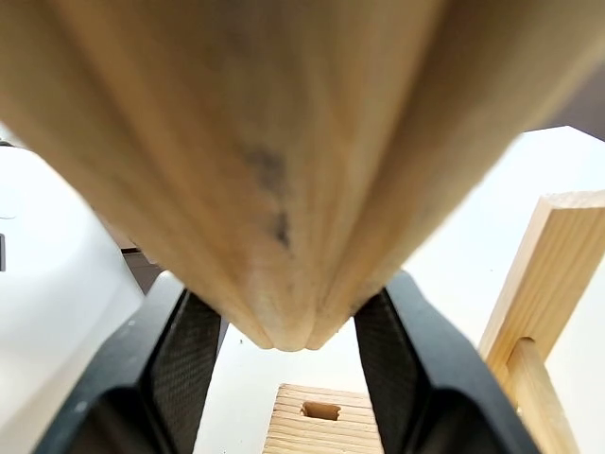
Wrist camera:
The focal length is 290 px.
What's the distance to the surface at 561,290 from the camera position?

0.165 m

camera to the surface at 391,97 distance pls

0.032 m

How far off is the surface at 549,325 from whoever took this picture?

0.178 m

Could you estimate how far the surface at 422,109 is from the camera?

0.034 m

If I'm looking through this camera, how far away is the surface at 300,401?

0.300 m

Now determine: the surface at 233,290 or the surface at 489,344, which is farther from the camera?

the surface at 489,344

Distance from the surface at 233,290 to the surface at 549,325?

0.209 m

